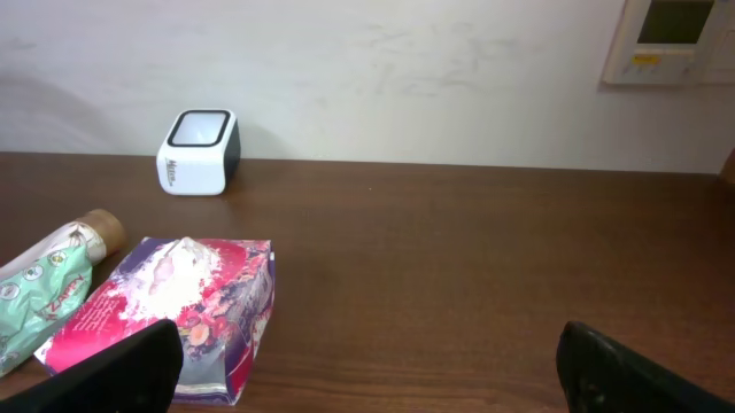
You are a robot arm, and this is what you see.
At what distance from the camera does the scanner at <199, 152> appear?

Estimated at 49.4 cm.

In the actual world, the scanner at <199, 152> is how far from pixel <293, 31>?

Around 22.1 cm, point to point.

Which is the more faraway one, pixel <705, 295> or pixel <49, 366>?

Pixel <705, 295> is further away.

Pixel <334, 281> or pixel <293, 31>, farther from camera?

I'd go with pixel <293, 31>.

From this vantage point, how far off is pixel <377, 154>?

Close to 62.8 cm.

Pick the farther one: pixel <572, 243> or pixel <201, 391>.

Pixel <572, 243>, I'd say.

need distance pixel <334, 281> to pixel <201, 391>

Around 15.6 cm, point to point.

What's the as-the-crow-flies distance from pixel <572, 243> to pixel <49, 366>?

My estimate is 48.9 cm.

